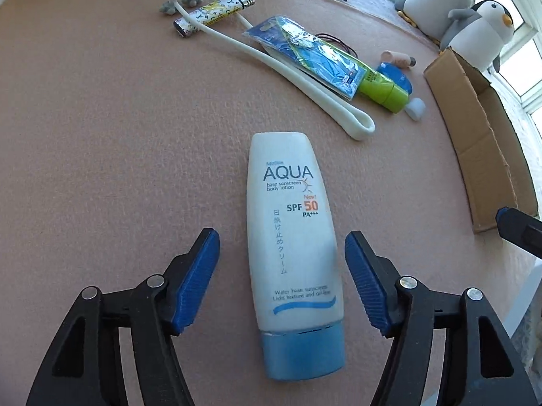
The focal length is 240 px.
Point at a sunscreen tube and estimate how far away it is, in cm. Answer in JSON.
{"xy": [293, 246], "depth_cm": 11.5}
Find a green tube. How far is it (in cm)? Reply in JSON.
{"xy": [380, 88], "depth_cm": 21.3}
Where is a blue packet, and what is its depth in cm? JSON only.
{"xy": [309, 56], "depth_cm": 19.7}
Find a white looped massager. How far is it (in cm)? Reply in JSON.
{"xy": [281, 64], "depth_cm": 19.0}
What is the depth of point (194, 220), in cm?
12.9
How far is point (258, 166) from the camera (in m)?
0.139
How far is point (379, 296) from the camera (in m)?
0.072
